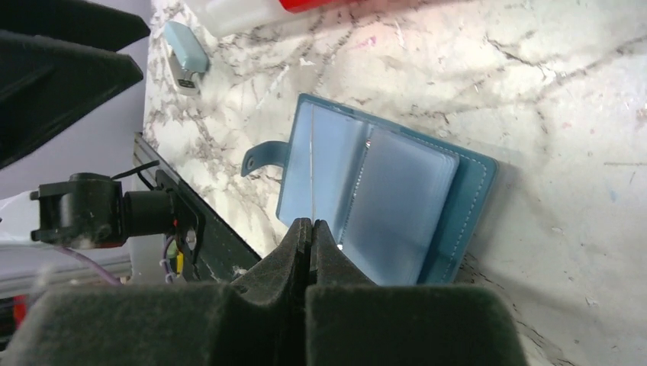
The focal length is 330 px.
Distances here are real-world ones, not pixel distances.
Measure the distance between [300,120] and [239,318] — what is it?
0.695 ft

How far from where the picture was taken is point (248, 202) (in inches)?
12.70

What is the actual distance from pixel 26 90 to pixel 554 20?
233 millimetres

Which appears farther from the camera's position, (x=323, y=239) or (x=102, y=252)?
(x=102, y=252)

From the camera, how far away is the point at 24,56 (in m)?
0.147

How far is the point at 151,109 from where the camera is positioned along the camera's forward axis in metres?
0.586

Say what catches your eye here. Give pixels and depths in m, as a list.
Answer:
- card holder (397, 202): 0.170 m

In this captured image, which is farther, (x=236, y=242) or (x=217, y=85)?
(x=217, y=85)

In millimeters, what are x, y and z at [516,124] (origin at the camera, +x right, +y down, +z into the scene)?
(82, -26, 141)

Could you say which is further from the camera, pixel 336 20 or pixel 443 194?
pixel 336 20

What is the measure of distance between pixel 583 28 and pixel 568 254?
8.6cm

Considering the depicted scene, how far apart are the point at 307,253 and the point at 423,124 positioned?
10.7cm

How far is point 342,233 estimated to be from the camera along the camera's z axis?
0.212m

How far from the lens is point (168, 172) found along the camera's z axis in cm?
50.7

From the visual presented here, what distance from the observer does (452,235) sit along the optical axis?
0.478ft

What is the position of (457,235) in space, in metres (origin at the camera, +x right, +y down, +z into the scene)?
(0.058, 0.022, 0.144)

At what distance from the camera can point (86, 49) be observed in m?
0.157

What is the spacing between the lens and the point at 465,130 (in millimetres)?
158
